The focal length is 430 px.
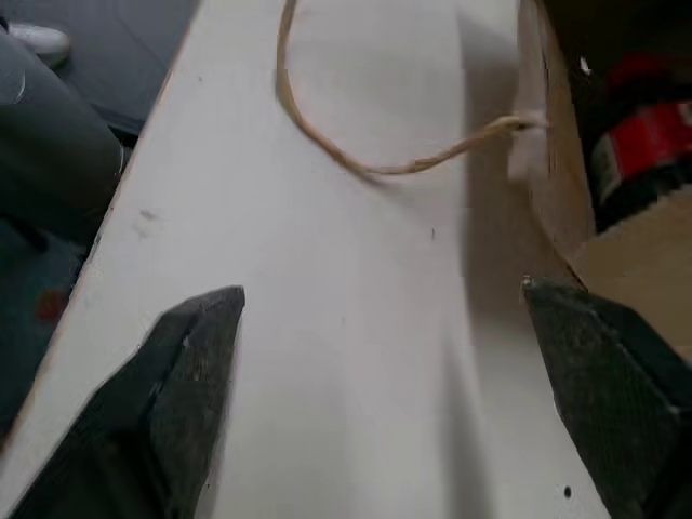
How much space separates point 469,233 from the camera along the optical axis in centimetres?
17.2

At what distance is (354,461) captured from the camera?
11.7cm

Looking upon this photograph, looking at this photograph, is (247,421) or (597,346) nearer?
(597,346)

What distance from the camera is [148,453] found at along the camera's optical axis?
0.191ft

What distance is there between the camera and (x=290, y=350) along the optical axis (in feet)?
0.408

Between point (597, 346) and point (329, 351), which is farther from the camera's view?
point (329, 351)

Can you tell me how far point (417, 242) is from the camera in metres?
0.161

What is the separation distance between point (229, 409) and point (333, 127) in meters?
0.116

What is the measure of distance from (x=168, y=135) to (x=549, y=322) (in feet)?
0.430

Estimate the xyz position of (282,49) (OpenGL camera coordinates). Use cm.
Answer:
(-2.6, 9.3, -18.5)

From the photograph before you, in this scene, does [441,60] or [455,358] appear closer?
[455,358]

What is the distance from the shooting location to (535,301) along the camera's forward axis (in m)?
0.098

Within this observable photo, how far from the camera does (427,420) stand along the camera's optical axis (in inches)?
5.13

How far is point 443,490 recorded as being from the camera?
122 mm

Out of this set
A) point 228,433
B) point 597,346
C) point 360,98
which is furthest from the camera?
point 360,98

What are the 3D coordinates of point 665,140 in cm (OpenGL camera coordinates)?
(13.2, 4.9, -17.1)

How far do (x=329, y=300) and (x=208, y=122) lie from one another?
7.9 cm

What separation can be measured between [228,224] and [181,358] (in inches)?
2.95

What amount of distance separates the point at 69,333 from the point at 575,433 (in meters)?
0.119

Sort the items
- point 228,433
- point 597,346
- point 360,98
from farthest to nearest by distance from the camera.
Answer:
point 360,98
point 228,433
point 597,346

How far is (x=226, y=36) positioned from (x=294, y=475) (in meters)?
0.169

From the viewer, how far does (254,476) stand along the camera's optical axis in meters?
0.106

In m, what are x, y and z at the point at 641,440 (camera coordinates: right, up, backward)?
(0.045, -0.027, -0.063)
